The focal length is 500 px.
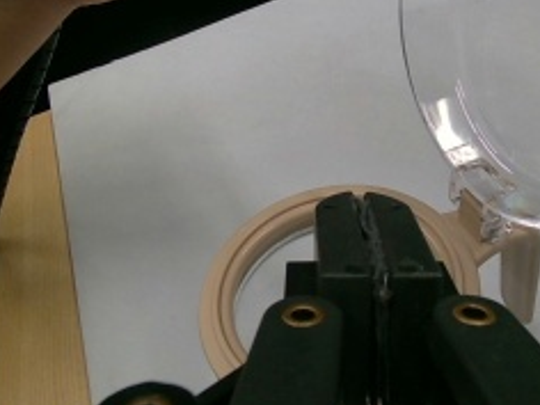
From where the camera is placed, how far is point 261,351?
0.201ft

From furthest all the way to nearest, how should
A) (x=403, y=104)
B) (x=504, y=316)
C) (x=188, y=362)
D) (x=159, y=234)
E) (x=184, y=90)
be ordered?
(x=184, y=90)
(x=403, y=104)
(x=159, y=234)
(x=188, y=362)
(x=504, y=316)

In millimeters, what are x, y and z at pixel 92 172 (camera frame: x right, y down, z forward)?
(-123, -21, 359)

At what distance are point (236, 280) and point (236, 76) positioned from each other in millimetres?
283

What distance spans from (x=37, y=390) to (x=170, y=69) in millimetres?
274

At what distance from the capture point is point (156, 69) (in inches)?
17.25

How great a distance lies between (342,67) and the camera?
38.0 centimetres

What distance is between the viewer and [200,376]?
0.234 m

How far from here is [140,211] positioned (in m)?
0.321

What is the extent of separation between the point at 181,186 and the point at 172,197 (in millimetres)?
10

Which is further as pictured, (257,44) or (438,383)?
(257,44)

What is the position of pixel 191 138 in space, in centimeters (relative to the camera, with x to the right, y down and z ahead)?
(-5.5, -4.6, 36.1)

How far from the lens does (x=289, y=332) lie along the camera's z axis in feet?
0.213

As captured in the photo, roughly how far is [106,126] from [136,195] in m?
0.091

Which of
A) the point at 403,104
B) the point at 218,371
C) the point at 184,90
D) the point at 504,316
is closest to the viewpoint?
the point at 504,316

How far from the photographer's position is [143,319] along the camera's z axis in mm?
265

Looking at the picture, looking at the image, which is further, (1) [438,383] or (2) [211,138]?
(2) [211,138]

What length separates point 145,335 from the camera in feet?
0.845

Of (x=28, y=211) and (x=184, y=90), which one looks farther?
(x=184, y=90)

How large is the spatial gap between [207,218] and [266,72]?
0.152 metres

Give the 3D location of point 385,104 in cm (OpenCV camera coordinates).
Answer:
(8.0, -6.8, 33.8)

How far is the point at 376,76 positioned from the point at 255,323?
0.687ft

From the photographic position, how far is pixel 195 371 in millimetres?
237
